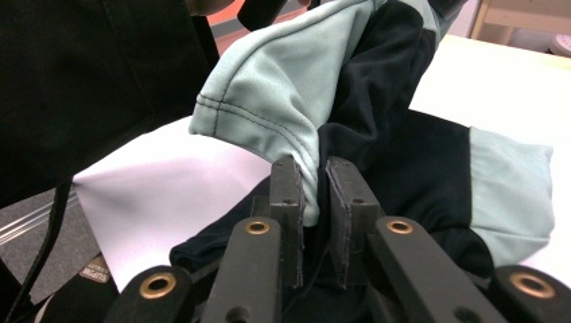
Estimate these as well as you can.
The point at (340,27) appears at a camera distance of 14.2 centimetres.
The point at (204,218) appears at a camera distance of 23.5 centimetres.
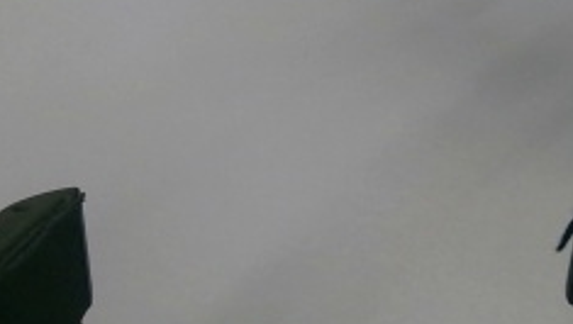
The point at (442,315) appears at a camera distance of 21.6 centimetres.
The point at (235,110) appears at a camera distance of 29.1 centimetres.
